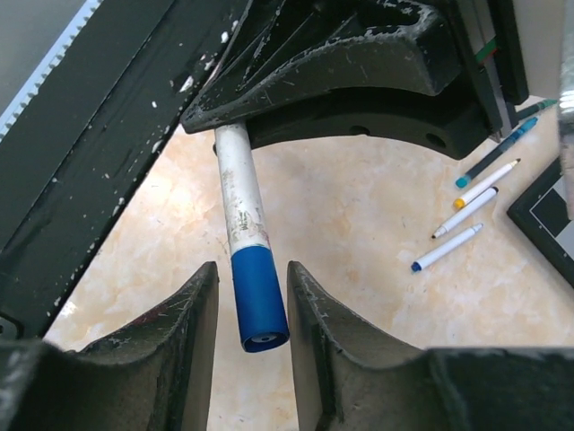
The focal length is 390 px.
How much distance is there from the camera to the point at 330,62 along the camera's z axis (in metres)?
0.12

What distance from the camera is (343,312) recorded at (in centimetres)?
9.8

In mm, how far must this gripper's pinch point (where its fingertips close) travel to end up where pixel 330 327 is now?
66

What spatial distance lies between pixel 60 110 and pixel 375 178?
0.967 feet

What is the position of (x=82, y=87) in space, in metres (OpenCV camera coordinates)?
(-0.184, -0.115, 0.336)

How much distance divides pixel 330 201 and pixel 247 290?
0.25m

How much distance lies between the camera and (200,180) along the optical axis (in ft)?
1.15

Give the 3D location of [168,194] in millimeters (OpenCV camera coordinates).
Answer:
(-107, -19, 343)

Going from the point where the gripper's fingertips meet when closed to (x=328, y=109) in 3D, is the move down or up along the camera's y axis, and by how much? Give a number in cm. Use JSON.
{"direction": "up", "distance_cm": 6.3}

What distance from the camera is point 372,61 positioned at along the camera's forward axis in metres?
0.12

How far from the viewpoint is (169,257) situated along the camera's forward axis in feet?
1.10

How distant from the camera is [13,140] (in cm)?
31.9

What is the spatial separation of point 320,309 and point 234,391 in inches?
10.66

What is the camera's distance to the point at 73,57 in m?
0.34

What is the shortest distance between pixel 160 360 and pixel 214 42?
1.194 ft

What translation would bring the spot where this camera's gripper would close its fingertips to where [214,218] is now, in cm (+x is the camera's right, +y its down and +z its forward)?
(-5.2, -1.9, 19.9)

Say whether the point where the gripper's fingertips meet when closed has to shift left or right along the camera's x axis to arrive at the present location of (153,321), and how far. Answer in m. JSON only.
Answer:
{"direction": "left", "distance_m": 0.018}

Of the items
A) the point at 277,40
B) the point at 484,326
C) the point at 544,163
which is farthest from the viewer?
the point at 544,163

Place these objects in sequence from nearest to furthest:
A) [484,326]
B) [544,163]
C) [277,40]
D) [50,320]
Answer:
[277,40] → [50,320] → [484,326] → [544,163]

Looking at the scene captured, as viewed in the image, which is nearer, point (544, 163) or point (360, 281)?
point (360, 281)

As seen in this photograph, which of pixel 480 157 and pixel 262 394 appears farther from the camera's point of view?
pixel 480 157

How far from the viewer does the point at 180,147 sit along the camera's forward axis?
0.35m

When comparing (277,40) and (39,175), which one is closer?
(277,40)

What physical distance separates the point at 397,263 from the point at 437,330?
73 mm

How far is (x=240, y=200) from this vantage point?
142mm

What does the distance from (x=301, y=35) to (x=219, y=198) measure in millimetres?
218

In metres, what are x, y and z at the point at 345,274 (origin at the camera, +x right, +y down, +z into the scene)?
(0.054, 0.054, 0.362)
